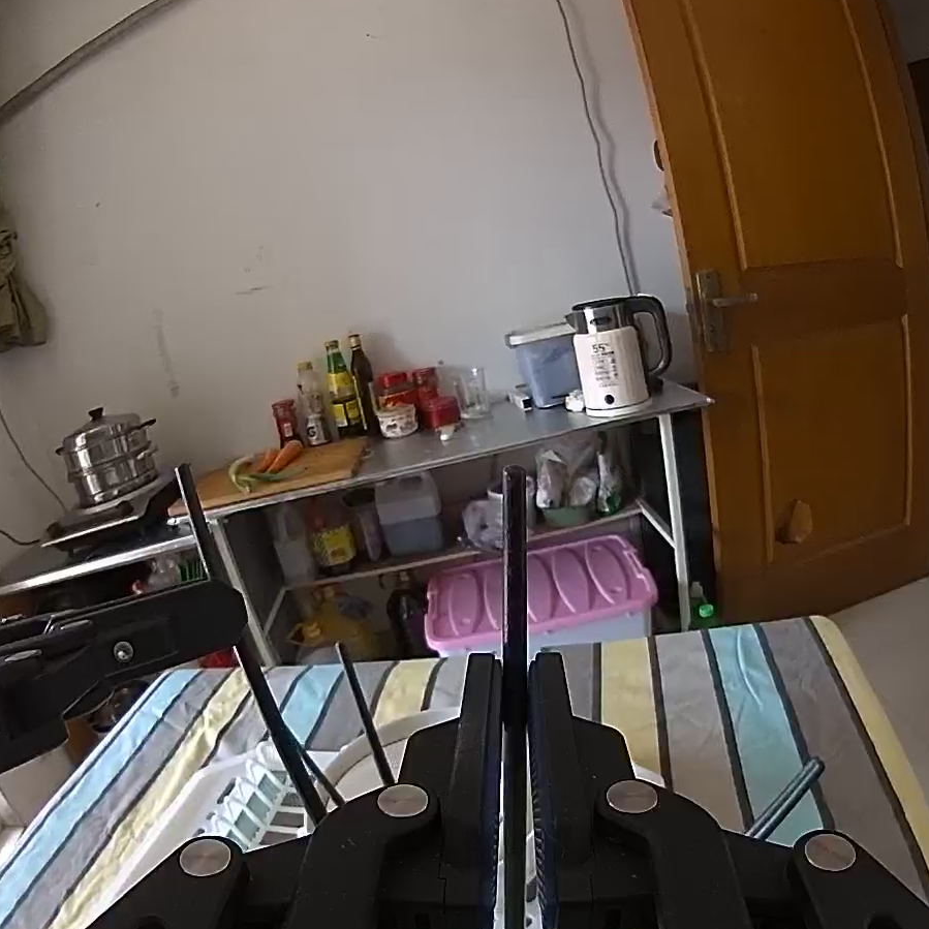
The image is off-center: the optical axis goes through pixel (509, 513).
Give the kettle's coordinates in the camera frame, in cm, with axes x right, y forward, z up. (23.3, 130.2, 29.0)
